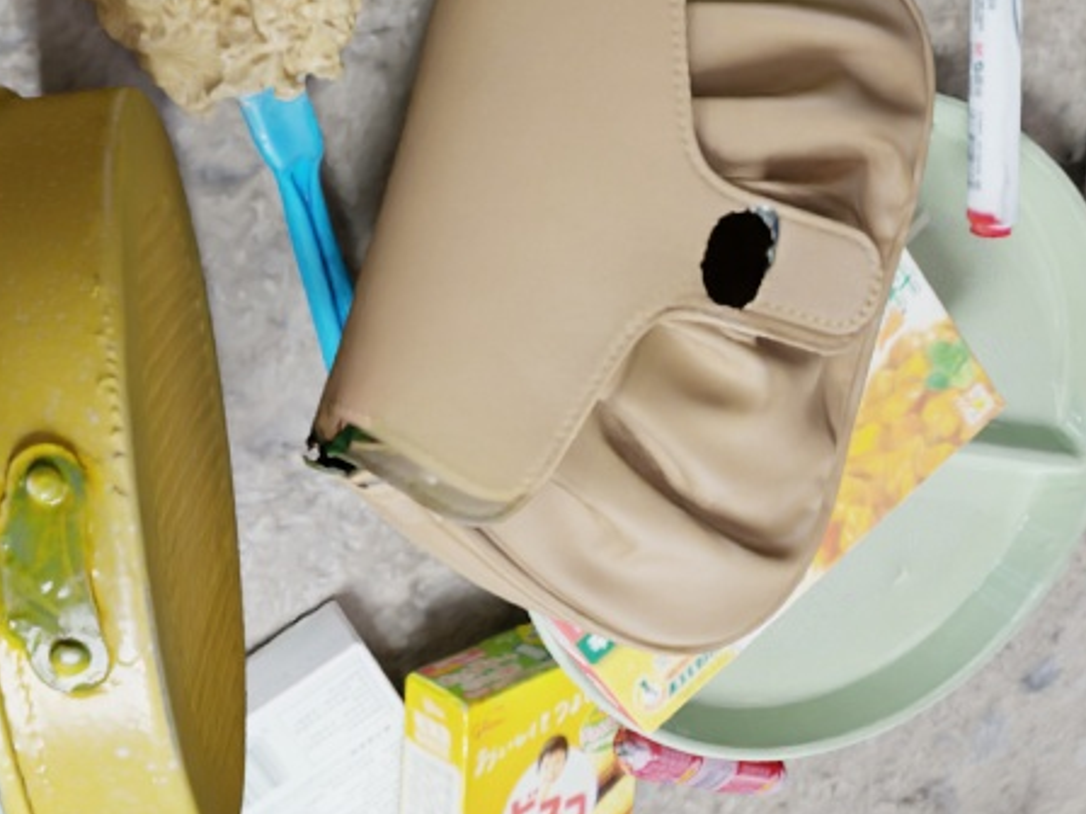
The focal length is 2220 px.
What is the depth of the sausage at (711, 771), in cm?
78.3
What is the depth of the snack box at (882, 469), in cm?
68.3
